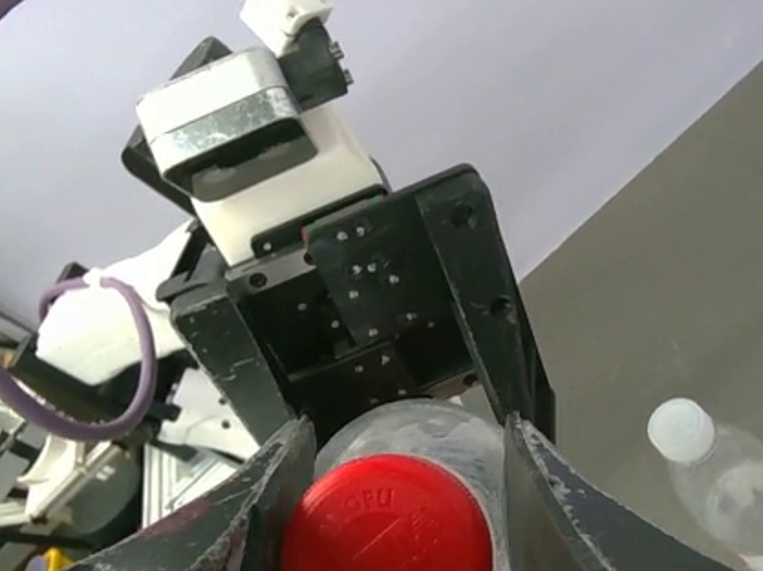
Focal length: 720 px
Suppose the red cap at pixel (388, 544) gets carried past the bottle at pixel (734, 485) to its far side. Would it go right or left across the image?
right

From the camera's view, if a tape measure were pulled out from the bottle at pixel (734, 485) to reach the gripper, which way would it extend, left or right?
left

